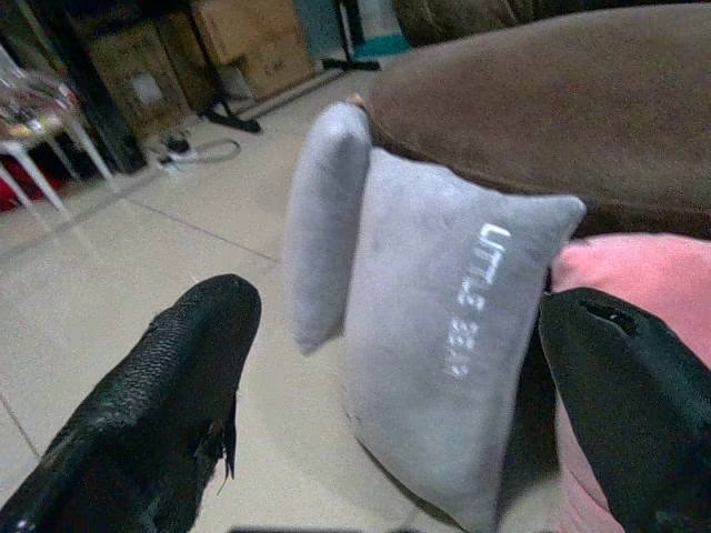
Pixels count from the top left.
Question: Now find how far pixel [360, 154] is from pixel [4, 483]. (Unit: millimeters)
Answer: About 797 millimeters

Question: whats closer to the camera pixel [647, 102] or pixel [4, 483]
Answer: Pixel [647, 102]

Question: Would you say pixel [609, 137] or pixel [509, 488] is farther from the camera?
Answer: Pixel [509, 488]

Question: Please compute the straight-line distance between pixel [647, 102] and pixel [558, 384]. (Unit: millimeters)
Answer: About 432 millimeters

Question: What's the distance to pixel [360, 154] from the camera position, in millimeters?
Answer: About 637 millimeters

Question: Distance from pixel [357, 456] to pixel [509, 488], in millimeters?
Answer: About 212 millimeters

